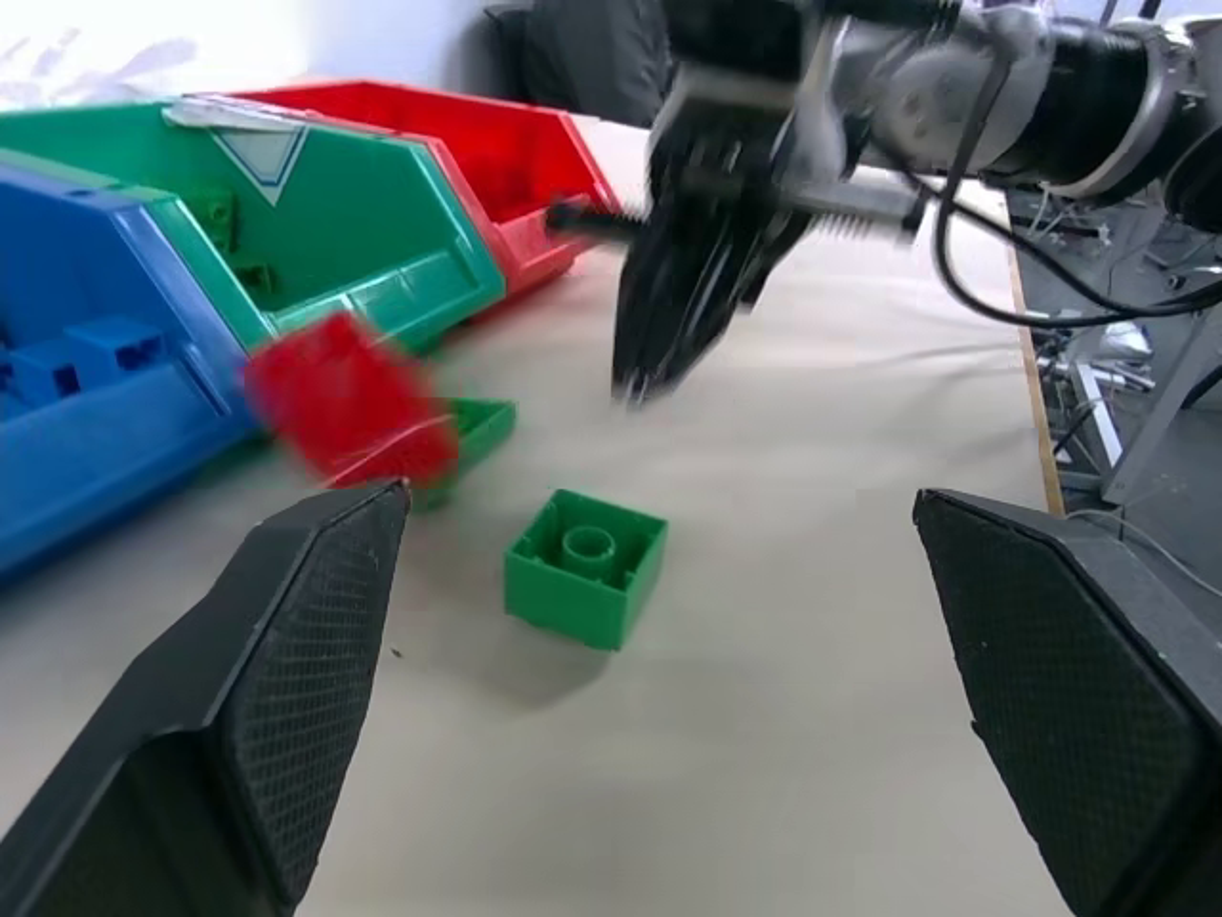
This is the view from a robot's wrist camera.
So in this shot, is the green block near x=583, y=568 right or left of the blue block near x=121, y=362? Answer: right
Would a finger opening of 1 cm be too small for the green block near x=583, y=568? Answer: yes
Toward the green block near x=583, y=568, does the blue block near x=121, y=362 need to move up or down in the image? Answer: down
